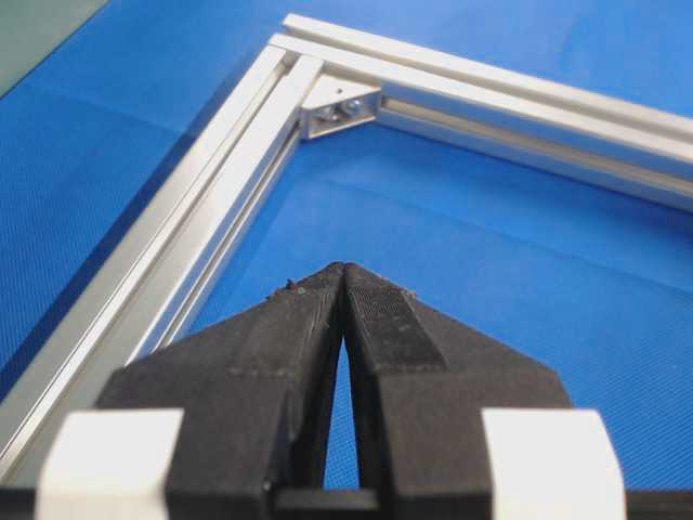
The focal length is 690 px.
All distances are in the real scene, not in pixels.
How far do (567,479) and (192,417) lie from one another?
1.43 inches

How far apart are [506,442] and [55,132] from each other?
0.956 ft

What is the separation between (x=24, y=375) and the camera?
211 millimetres

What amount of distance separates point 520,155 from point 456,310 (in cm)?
9.1

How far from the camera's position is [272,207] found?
28.9 cm

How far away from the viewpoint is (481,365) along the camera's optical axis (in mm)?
81

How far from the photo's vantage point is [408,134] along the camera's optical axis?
323 mm

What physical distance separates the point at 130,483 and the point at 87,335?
17.3 cm

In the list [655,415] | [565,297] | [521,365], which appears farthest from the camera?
[565,297]

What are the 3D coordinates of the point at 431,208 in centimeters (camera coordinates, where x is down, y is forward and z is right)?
(-2.0, 29.6, 4.2)

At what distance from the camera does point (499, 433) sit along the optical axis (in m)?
0.067

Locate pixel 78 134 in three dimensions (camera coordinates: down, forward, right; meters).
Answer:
(-0.054, 0.309, -0.115)

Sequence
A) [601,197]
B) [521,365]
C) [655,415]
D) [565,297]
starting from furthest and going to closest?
[601,197], [565,297], [655,415], [521,365]

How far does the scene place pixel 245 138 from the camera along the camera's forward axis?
28.2 centimetres

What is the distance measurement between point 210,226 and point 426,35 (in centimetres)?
19.1

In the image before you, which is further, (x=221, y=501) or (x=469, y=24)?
(x=469, y=24)

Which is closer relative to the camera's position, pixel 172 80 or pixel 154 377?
pixel 154 377

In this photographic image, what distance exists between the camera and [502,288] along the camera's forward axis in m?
0.273

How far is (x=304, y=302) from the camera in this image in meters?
0.113

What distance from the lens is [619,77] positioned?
1.197 ft

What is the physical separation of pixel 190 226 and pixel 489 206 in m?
0.130

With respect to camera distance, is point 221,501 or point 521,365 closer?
point 221,501

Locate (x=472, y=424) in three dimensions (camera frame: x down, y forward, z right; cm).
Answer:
(1.7, 6.8, 1.4)
